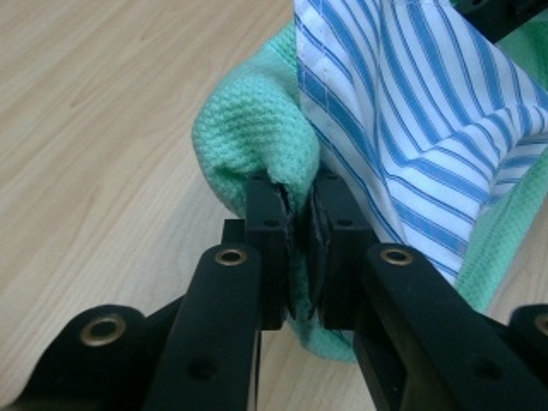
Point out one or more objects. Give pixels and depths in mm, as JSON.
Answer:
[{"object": "green cloth", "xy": [252, 154], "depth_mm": 105}, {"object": "striped cloth", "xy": [432, 120], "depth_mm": 127}]

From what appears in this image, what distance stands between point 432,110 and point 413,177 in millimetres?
25

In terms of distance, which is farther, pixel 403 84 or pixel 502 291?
pixel 502 291

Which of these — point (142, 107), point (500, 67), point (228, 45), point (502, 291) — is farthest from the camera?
point (228, 45)

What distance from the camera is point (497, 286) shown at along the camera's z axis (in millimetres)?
193

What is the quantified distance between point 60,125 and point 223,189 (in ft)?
0.636

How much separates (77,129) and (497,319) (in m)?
0.276

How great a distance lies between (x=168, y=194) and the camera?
22.4 cm

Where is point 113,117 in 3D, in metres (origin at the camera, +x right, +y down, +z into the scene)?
(-0.110, -0.061, 0.253)

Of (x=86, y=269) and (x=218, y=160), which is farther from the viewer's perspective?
(x=86, y=269)

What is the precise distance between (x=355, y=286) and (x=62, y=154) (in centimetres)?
22.9

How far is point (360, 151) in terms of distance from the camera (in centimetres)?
10.1

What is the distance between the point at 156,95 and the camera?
26.0cm

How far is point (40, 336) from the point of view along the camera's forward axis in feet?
0.623

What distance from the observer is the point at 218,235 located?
0.211 metres

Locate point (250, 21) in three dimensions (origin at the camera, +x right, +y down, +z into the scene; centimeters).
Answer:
(-1.8, -14.4, 28.9)

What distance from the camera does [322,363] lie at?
0.179 metres

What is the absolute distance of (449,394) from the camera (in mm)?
46
